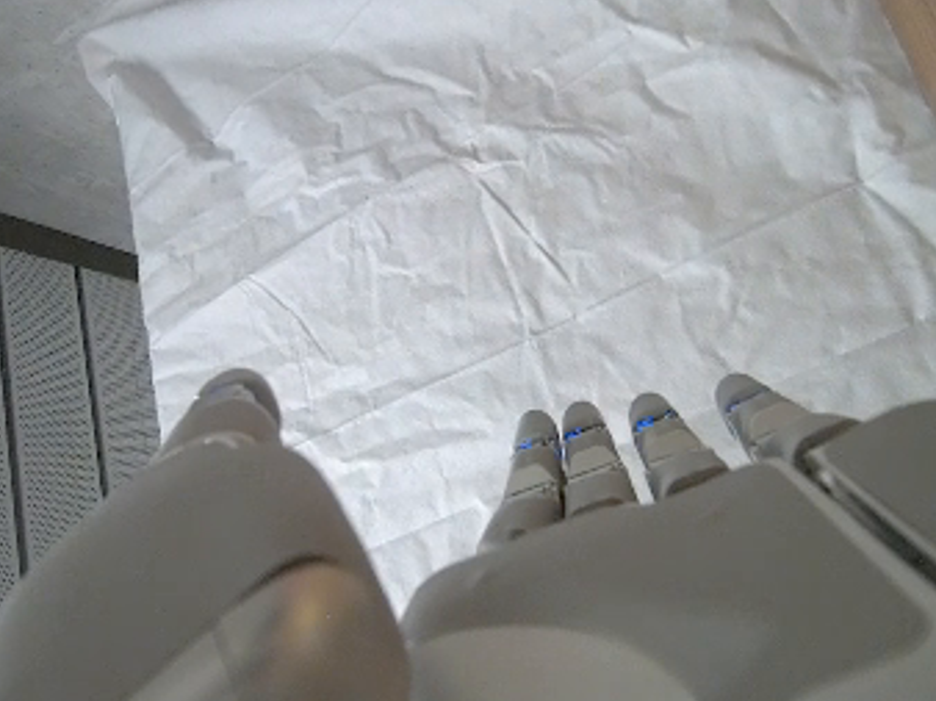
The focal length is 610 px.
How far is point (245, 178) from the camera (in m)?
0.75
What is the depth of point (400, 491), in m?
0.61
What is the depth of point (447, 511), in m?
0.59
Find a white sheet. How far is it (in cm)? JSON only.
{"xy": [541, 170], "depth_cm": 60.0}
